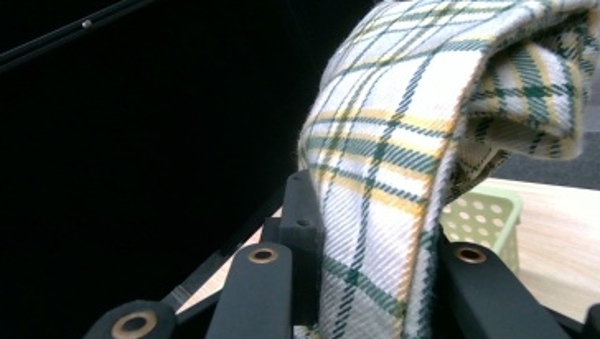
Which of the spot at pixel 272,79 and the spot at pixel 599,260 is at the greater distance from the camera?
The spot at pixel 272,79
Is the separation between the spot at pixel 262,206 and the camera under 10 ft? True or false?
True
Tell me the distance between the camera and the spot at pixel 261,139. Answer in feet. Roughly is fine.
5 ft
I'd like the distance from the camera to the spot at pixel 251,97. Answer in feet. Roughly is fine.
5 ft
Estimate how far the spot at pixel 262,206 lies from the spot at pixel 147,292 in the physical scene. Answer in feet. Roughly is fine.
2 ft
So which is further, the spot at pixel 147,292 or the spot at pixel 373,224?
The spot at pixel 147,292
